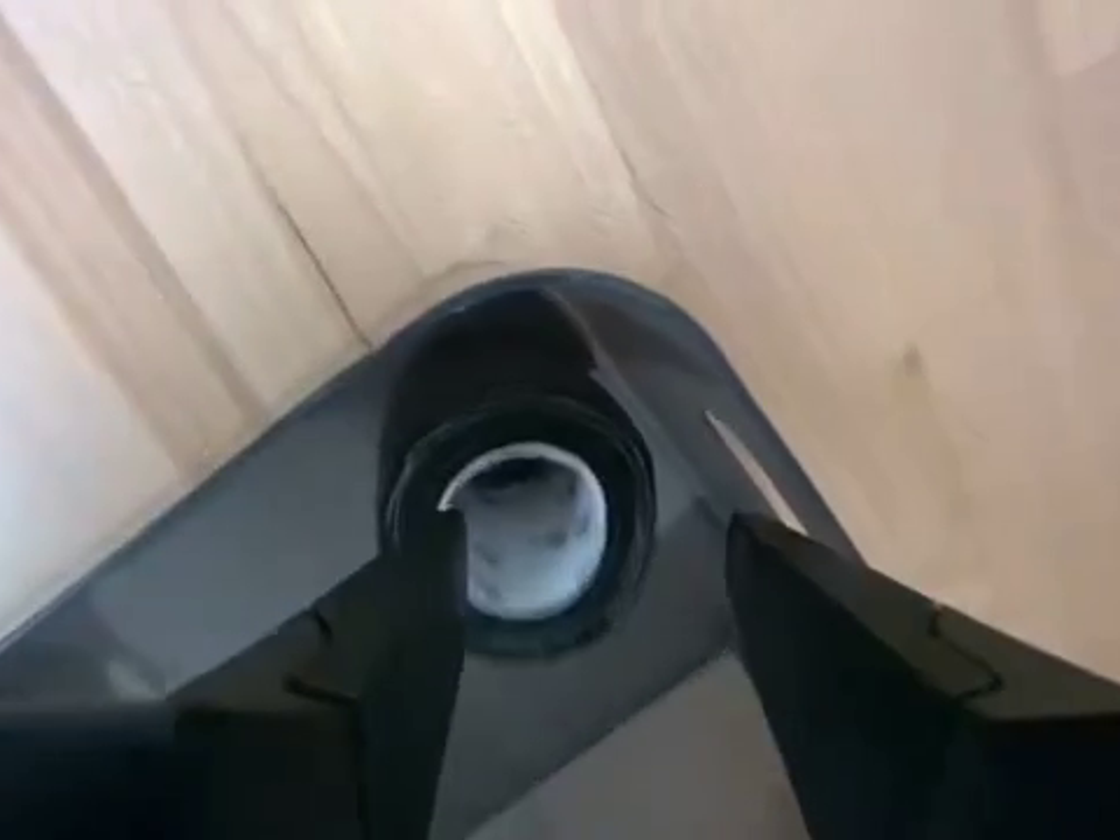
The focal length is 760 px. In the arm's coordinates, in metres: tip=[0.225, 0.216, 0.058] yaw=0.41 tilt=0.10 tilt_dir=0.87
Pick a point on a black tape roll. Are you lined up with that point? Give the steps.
Black tape roll: at (530, 362)
Going straight down, the gripper lands at: (557, 412)
Error right in the picture ≈ -0.006 m
Error up in the picture ≈ 0.011 m
Picture right, in the arm's axes = (cos(yaw), sin(yaw)) = (cos(0.41), sin(0.41)) = (0.917, 0.399)
Picture up, in the arm's axes = (-sin(yaw), cos(yaw)) = (-0.399, 0.917)
Move = error right × picture right + error up × picture up = -0.006 × (0.917, 0.399) + 0.011 × (-0.399, 0.917) = (-0.010, 0.008) m
Target = tip + move = (0.225, 0.216) + (-0.010, 0.008) = (0.215, 0.224) m
Distance to move = √((-0.010)² + 0.008²) = 0.013 m
Lined up (within 0.02 m)? 0.013 < 0.02, so yes
